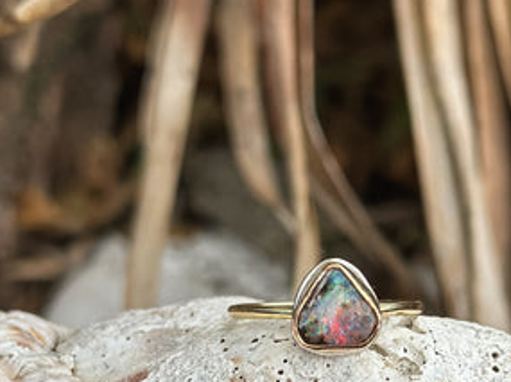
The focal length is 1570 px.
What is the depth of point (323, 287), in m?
0.157
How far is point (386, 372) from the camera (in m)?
0.159
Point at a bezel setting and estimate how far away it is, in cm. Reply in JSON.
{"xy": [312, 293], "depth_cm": 15.7}
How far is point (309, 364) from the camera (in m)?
0.159
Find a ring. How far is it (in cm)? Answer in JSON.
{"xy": [330, 309], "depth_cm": 15.7}
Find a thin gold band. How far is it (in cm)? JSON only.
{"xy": [287, 309], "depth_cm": 16.1}
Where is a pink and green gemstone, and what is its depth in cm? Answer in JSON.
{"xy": [336, 314], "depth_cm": 15.7}
